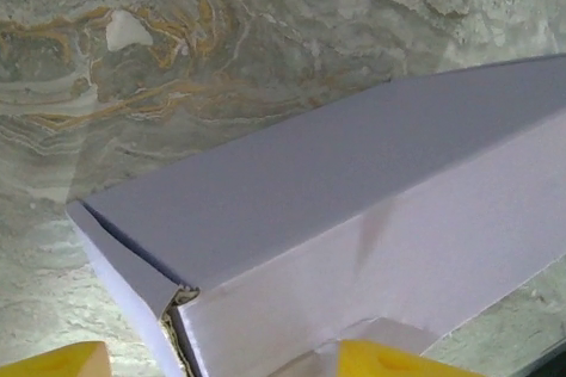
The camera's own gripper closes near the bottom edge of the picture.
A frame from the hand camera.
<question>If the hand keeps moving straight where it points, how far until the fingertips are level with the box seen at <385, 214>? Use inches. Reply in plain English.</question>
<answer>Around 0.8 inches to go.</answer>
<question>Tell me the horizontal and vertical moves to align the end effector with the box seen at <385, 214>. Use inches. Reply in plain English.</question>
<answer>1.4 inches to the right and 0.9 inches up.</answer>
